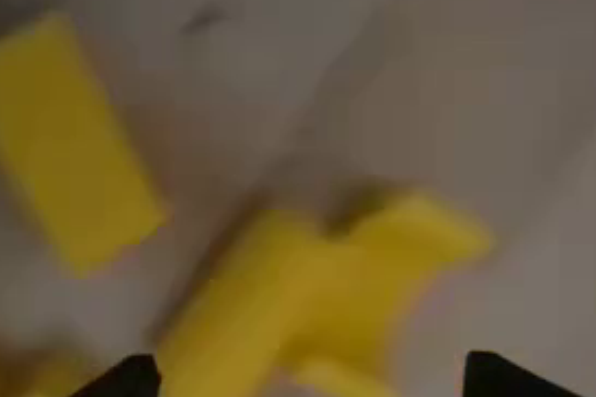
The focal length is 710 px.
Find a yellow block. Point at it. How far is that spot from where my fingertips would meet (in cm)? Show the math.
Where the fingertips would meet: at (315, 382), depth ≈ 11.0 cm
Yellow block: at (33, 90), depth ≈ 16.6 cm
Ahead = object depth - fingertip depth = 16.6 - 11.0 = 5.6 cm
Right of the fingertips ≈ -6.1 cm
Down from the fingertips ≈ -5.9 cm
Straight-line distance = √(ahead² + right² + down²) = √(5.6² + (-6.1)² + (-5.9)²) = 10.2 cm
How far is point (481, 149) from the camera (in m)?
0.218
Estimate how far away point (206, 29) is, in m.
0.198
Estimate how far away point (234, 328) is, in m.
0.183
